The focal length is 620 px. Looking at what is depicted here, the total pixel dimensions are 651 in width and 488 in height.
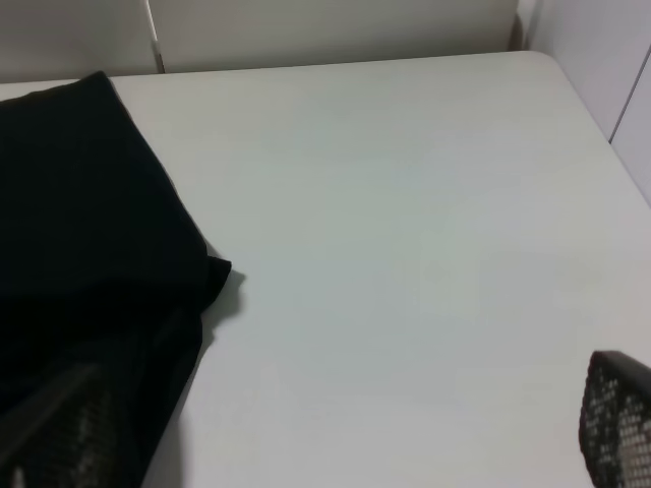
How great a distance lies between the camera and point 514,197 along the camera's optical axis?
0.53m

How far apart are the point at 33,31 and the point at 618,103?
59.2 cm

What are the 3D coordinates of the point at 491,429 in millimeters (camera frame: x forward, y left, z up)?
(381, -100, -113)

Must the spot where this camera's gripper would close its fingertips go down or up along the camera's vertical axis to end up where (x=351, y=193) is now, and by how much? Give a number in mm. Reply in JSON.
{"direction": "up", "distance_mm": 75}

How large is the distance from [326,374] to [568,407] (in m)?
0.15

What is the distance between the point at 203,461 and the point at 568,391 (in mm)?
231

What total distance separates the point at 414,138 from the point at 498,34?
225 millimetres

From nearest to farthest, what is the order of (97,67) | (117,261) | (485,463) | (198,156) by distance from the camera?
(485,463) < (117,261) < (198,156) < (97,67)

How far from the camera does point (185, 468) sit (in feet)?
1.21

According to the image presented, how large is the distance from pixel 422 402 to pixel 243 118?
354 millimetres

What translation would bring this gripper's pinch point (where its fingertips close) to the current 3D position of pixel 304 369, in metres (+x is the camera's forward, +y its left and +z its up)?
(0.294, 0.018, -0.054)

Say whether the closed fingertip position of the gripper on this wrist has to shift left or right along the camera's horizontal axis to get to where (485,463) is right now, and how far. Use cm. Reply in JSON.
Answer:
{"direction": "right", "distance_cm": 9.0}

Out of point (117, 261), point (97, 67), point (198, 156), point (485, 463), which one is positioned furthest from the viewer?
point (97, 67)

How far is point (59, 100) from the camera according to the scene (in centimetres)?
63.8

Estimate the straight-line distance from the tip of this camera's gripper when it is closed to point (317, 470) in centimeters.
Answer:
26.5

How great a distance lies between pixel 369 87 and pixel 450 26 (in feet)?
0.45

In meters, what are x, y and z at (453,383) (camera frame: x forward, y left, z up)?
(0.404, -0.082, -0.090)

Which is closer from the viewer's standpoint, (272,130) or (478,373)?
(478,373)

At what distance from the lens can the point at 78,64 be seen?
69.1 cm

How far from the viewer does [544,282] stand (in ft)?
1.53

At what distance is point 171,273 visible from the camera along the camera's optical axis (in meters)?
0.44

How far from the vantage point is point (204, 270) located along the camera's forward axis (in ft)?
1.47

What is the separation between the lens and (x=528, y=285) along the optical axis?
0.46 metres

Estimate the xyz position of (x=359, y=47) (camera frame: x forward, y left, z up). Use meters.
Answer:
(0.717, -0.037, 0.228)

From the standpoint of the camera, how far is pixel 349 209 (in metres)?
0.53

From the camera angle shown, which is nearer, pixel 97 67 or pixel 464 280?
pixel 464 280

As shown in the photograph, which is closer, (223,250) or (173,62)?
(223,250)
